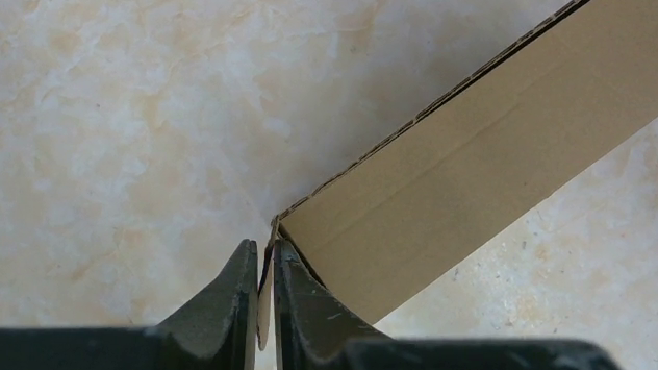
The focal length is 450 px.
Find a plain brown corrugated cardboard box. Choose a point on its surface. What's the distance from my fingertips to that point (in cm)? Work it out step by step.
Where the fingertips would meet: pixel (265, 252), depth ≈ 14.9 cm
Plain brown corrugated cardboard box: pixel (600, 69), depth ≈ 19.7 cm
Ahead = object depth − fingertip depth = 19.7 − 14.9 = 4.8 cm
Right of the fingertips ≈ 14.9 cm
Down from the fingertips ≈ -7.5 cm
Total distance = √(ahead² + right² + down²) = √(4.8² + 14.9² + (-7.5)²) = 17.4 cm
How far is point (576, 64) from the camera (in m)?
0.20
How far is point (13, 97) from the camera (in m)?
0.40
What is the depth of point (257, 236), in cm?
37.9
